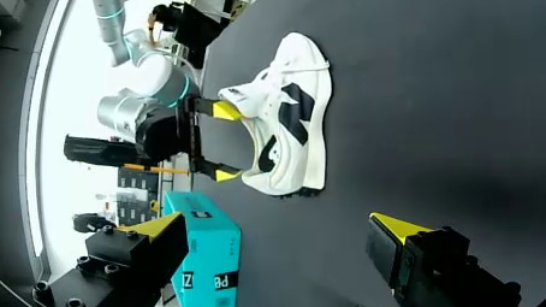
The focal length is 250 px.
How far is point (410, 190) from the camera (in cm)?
26.7
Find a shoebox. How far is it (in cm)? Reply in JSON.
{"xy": [203, 281], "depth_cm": 55.9}
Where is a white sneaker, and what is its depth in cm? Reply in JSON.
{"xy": [284, 104], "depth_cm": 38.4}
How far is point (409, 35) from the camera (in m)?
0.29
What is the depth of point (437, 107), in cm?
25.2
